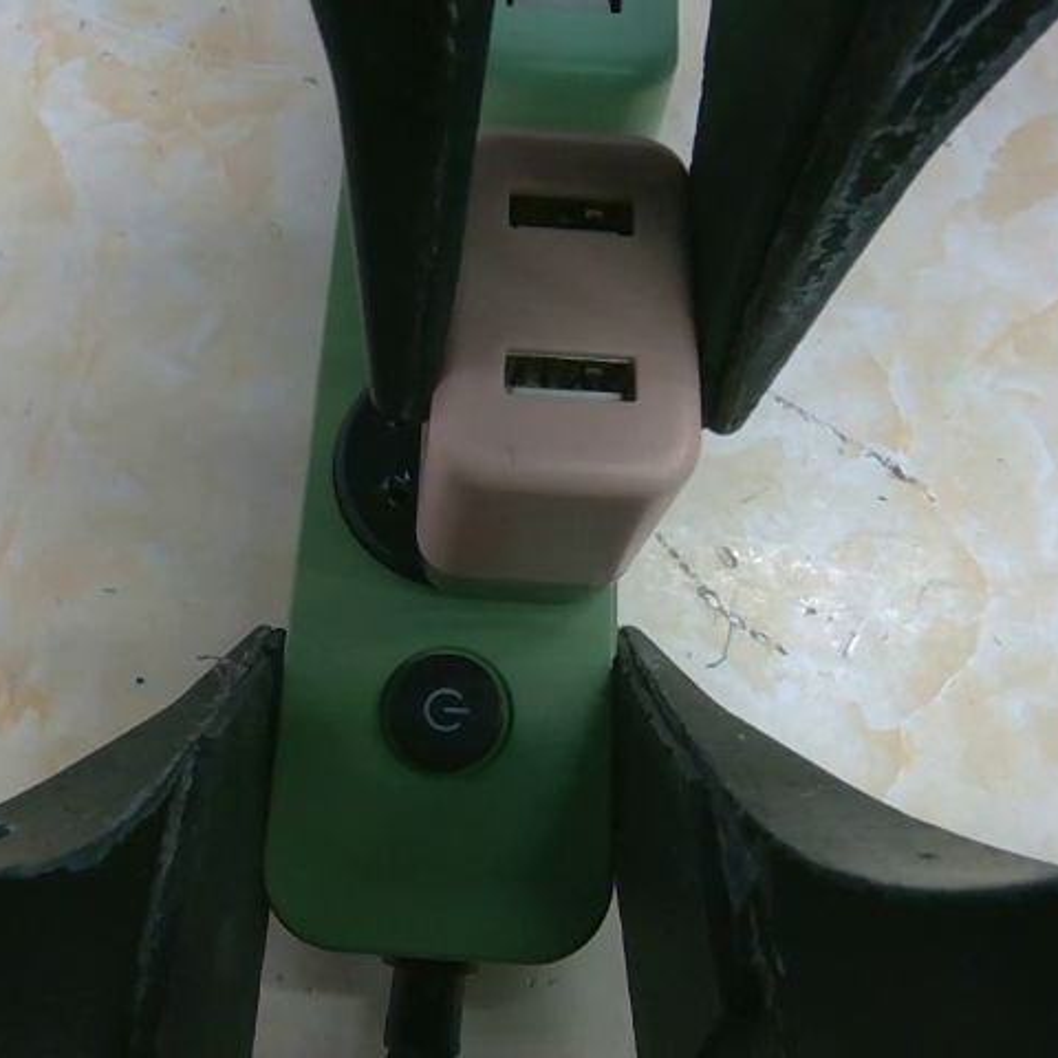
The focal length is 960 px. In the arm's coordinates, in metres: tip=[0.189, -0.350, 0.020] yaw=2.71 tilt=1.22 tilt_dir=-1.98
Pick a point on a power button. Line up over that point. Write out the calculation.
Power button: at (446, 699)
Where the gripper would land: (445, 652)
Error right in the image ≈ 0.002 m
Error up in the image ≈ -0.011 m
Image right, in the arm's axes = (cos(yaw), sin(yaw)) = (cos(2.71), sin(2.71)) = (-0.908, 0.418)
Image up, in the arm's axes = (-sin(yaw), cos(yaw)) = (-0.418, -0.908)
Move = error right × image right + error up × image up = 0.002 × (-0.908, 0.418) + (-0.011) × (-0.418, -0.908) = (0.003, 0.011) m
New position = tip + move = (0.189, -0.350) + (0.003, 0.011) = (0.192, -0.339) m
Length of the move = √(0.003² + 0.011²) = 0.011 m
Lined up before moving (within 0.02 m)? 0.011 < 0.02, so yes
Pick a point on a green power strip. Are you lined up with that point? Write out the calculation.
Green power strip: at (433, 865)
Where the gripper would land: (445, 652)
Error right in the image ≈ -0.001 m
Error up in the image ≈ -0.031 m
Image right, in the arm's axes = (cos(yaw), sin(yaw)) = (cos(2.71), sin(2.71)) = (-0.908, 0.418)
Image up, in the arm's axes = (-sin(yaw), cos(yaw)) = (-0.418, -0.908)
Move = error right × image right + error up × image up = -0.001 × (-0.908, 0.418) + (-0.031) × (-0.418, -0.908) = (0.014, 0.028) m
New position = tip + move = (0.189, -0.350) + (0.014, 0.028) = (0.203, -0.322) m
Length of the move = √(0.014² + 0.028²) = 0.031 m
Lined up (within 0.02 m)? 0.031 ≥ 0.02, so no
